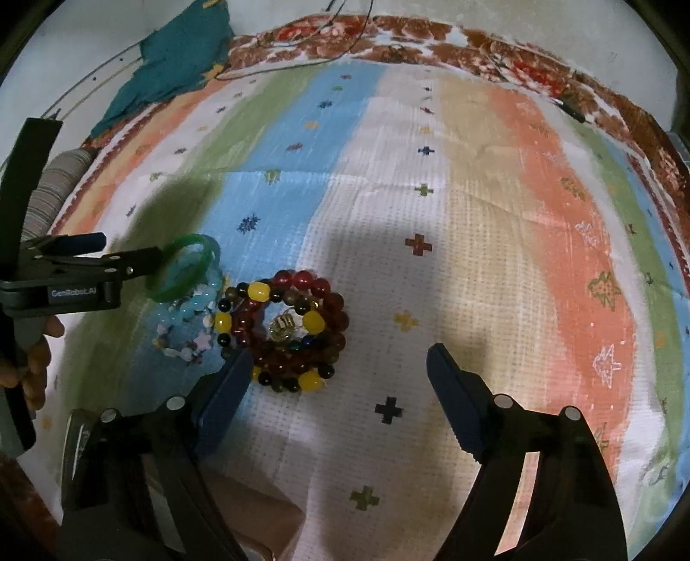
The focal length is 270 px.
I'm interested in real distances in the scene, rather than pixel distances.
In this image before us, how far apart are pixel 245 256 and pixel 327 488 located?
17.5 centimetres

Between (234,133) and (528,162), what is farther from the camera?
(234,133)

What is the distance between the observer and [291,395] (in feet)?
0.489

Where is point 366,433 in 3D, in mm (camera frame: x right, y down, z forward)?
(13, 87, 134)

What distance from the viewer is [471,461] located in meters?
0.117

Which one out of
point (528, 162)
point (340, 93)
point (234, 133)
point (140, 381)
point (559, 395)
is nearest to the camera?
point (559, 395)

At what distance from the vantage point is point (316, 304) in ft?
0.542

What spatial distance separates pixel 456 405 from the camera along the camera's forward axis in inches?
3.15

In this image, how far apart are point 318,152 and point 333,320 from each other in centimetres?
18.5

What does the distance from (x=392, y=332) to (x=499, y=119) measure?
357 millimetres

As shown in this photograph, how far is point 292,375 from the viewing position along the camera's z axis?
0.152 meters

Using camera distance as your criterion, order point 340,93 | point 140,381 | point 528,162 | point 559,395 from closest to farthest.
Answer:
point 559,395 < point 140,381 < point 528,162 < point 340,93

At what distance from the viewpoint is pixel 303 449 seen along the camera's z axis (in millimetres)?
133

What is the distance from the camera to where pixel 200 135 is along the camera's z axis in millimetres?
311

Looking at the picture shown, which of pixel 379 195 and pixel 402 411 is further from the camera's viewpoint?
pixel 379 195

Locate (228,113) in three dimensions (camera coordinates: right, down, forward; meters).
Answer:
(-0.186, -0.270, 0.334)

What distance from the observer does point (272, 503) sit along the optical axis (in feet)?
0.379

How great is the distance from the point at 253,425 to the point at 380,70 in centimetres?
56.0

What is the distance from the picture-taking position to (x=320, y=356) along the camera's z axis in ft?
0.498

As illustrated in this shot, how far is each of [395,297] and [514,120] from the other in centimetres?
36.1

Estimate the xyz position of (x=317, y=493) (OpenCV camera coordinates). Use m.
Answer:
(-0.016, 0.123, 0.118)

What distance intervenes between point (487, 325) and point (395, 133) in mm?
223
